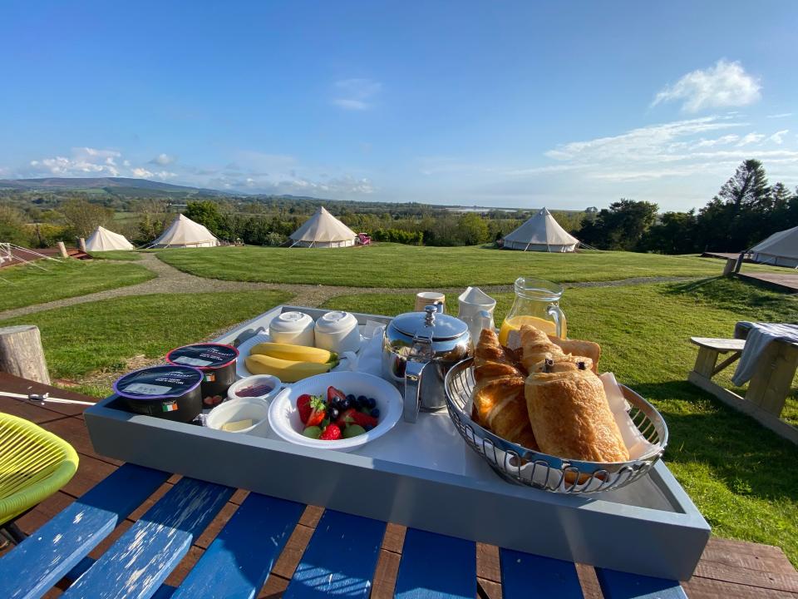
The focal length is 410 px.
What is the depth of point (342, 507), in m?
0.41
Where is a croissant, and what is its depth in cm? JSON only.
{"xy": [500, 393], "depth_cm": 40.4}
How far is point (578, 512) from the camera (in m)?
0.34
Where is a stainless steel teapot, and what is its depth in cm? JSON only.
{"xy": [423, 356], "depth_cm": 48.3}
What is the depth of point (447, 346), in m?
0.50
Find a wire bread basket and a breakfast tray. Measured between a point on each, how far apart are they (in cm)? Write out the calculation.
Wire bread basket: pixel (549, 464), depth ≈ 33.3 cm
Breakfast tray: pixel (423, 486), depth ≈ 37.0 cm
Offset across the image ≈ 10.7 cm
Depth offset = 37.0 − 33.3 = 3.7 cm
Straight-line distance = √(offset across the image² + depth offset²) = √(10.7² + 3.7²) = 11.3 cm
